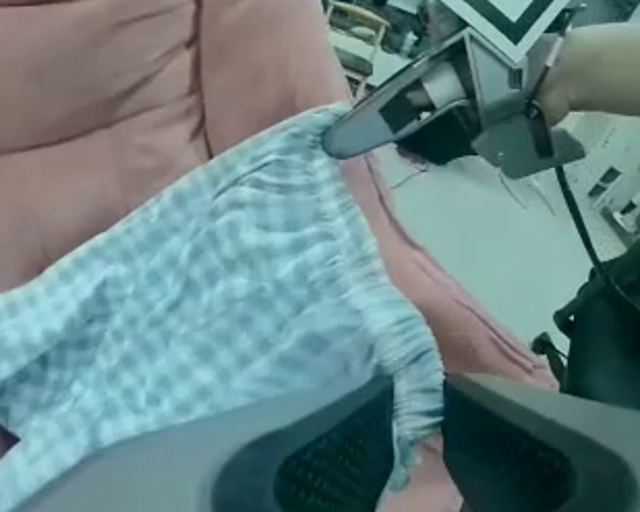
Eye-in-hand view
Tell me if the point at (589, 218) is farther away than the point at (342, 88).
A) Yes
B) No
-> A
Tell me if the point at (394, 25) is farther away than the point at (479, 270).
A) Yes
B) No
-> A
Tell me if the point at (239, 86) is farther away than the point at (502, 160).
A) No
B) Yes
-> B
